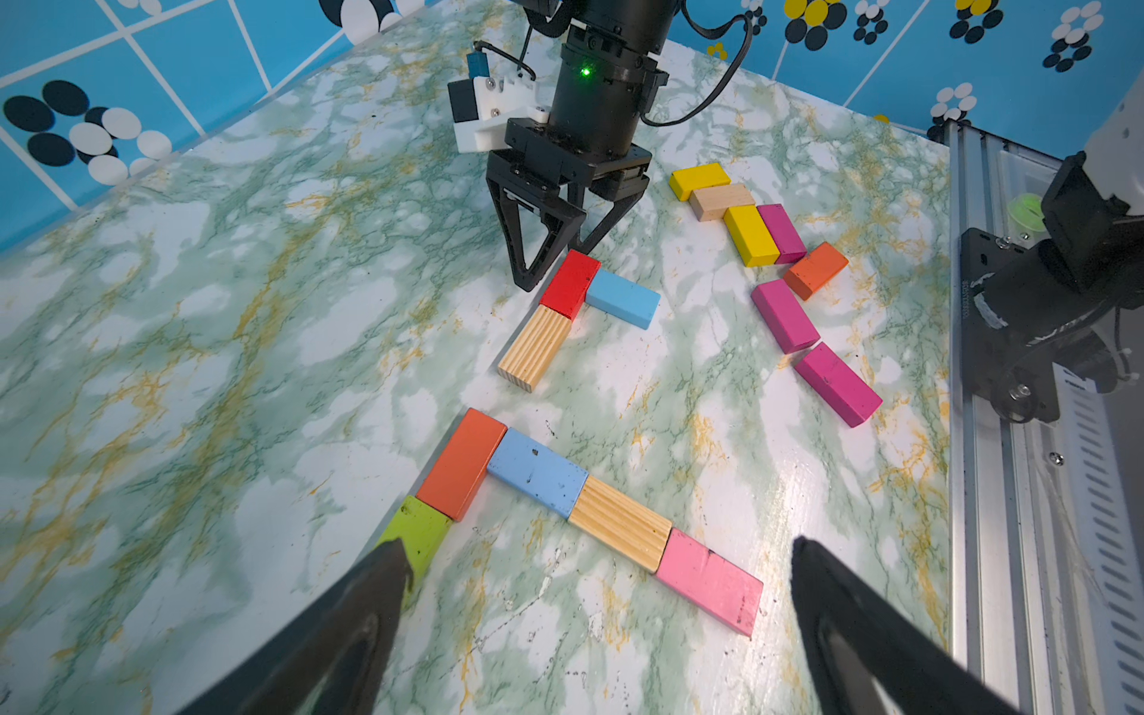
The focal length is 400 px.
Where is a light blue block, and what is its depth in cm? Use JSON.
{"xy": [526, 465], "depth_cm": 25.7}
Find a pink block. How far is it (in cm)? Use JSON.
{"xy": [697, 572], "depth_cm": 23.8}
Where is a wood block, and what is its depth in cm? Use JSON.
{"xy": [609, 515], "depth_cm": 24.9}
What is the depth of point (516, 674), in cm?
21.8
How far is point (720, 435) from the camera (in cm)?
29.7
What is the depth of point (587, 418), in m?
0.293
